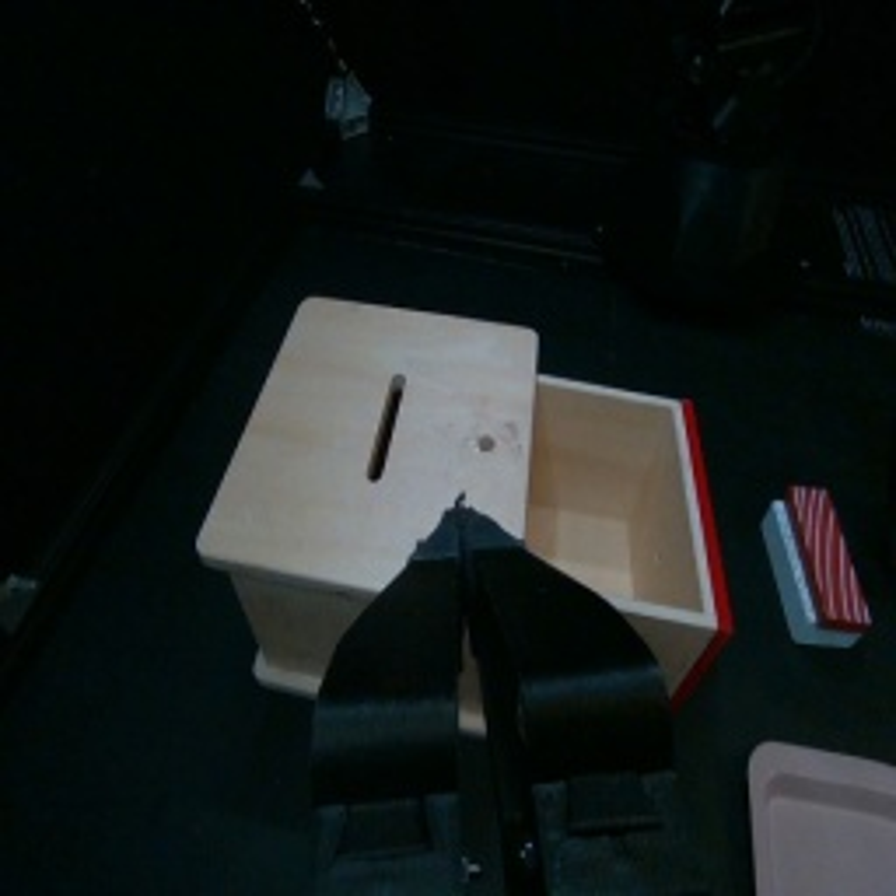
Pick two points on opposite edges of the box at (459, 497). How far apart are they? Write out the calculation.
Real size ≈ 25.5 cm
Opposite edges: (215, 497), (705, 497)
Apparent size = 705 - 215 = 490 px
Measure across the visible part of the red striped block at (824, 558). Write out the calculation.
Real size ≈ 2.6 cm
Opposite edges: (807, 563), (844, 553)
Apparent size = √((844 - 807)² + (563 - 553)²) = 38 px
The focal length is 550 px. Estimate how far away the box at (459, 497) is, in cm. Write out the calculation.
Depth = focal length · real size / apparent size = 550 · 25.5 / 490 = 28.6 cm
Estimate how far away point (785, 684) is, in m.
0.34
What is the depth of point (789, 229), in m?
0.60
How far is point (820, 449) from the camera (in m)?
0.44
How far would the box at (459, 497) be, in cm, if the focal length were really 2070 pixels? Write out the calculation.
Depth = focal length · real size / apparent size = 2070 · 25.5 / 490 = 107.7 cm
